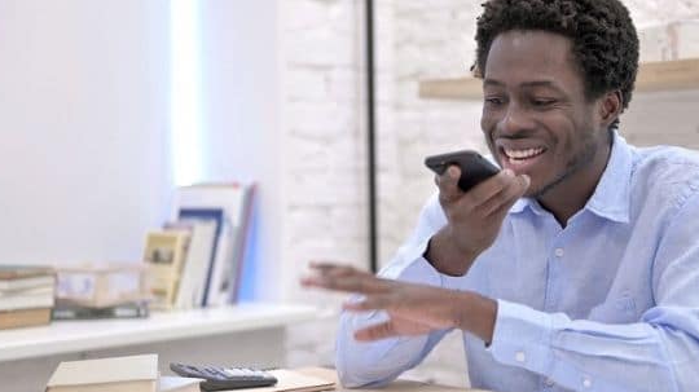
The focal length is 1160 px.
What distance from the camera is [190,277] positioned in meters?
2.70

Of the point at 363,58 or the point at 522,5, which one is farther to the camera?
the point at 363,58

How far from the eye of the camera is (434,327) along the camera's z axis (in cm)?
140

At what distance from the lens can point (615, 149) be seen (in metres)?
1.68

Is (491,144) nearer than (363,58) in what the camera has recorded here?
Yes

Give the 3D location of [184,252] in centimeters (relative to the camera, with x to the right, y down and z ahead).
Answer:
(-38, 13, 270)

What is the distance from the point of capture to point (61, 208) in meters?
2.70

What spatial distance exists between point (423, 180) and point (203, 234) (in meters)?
0.58

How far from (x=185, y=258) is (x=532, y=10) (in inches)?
51.7

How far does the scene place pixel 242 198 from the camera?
2.77 metres

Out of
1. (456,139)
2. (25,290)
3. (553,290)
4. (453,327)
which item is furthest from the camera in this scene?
(456,139)

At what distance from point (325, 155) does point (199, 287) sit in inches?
18.0

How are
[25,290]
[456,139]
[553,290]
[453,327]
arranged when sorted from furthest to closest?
[456,139] → [25,290] → [553,290] → [453,327]

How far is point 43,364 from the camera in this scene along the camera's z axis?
2.33 meters

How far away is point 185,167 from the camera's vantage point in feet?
9.74

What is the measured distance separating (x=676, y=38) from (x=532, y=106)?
0.76 meters

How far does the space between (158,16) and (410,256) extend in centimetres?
145

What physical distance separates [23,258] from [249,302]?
1.80 ft

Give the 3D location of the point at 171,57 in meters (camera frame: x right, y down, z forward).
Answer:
(-0.44, -0.35, 2.91)

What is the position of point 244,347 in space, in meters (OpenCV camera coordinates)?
(-0.24, 0.35, 2.66)

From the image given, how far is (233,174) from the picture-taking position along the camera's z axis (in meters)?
2.89

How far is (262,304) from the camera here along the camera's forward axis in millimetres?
2790
